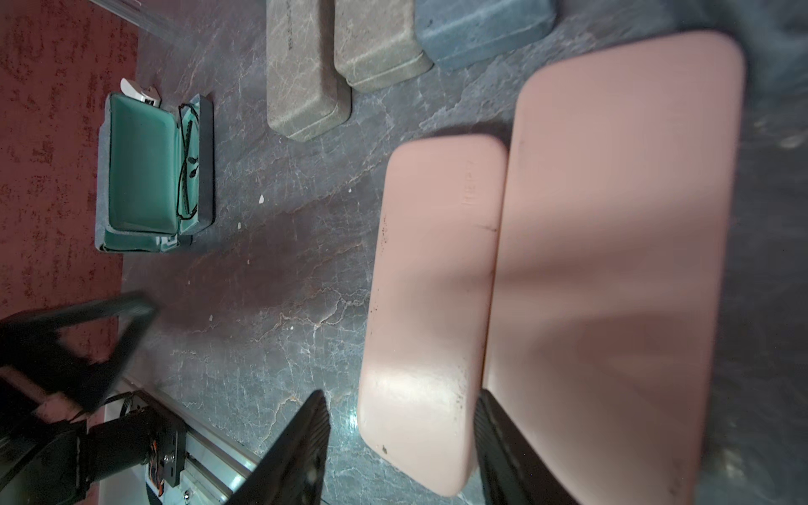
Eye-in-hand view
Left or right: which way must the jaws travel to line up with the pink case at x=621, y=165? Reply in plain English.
Going by the photo, right.

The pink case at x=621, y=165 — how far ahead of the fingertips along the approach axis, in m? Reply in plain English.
Approx. 0.042m.

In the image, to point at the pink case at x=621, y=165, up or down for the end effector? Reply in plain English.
Shift up.

